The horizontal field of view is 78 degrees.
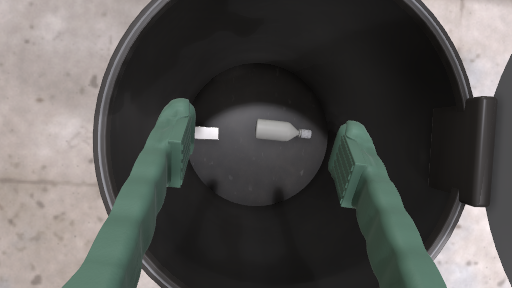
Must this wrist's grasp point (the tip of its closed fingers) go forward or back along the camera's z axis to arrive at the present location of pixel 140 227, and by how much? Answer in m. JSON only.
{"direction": "back", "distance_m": 0.078}

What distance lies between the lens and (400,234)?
10.7 cm

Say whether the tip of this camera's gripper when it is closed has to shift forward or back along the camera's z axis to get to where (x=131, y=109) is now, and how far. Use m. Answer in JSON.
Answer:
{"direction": "forward", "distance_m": 0.063}

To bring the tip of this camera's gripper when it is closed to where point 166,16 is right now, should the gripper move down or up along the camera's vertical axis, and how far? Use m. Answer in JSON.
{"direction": "up", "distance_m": 0.081}

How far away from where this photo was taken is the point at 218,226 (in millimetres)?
367

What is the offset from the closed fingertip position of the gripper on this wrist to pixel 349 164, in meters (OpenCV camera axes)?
(0.038, 0.013, -0.030)

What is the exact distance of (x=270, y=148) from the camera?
52.3 centimetres

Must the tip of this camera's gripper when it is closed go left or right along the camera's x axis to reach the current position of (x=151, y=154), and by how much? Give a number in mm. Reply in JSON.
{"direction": "left", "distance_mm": 47}

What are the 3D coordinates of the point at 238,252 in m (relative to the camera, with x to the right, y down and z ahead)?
(-0.017, 0.107, 0.314)

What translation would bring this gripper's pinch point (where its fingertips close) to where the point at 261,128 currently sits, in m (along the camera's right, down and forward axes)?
(0.004, -0.021, 0.324)

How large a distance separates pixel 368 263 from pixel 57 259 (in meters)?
0.52

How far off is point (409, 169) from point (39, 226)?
56.7 cm

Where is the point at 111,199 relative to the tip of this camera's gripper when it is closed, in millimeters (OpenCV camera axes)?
(-94, 38, 20)

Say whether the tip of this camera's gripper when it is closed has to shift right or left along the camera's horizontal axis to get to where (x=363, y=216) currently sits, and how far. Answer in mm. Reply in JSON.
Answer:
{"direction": "right", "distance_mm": 40}

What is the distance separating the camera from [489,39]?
1.862ft

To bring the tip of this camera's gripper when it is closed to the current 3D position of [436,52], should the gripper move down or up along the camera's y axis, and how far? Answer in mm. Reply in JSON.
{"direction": "up", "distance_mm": 59}

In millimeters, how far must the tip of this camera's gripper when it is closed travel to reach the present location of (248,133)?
344

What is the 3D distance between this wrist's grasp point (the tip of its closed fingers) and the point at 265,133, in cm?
32.7

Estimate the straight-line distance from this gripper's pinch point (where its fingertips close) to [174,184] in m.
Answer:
0.06

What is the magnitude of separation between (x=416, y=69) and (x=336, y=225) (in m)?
0.18
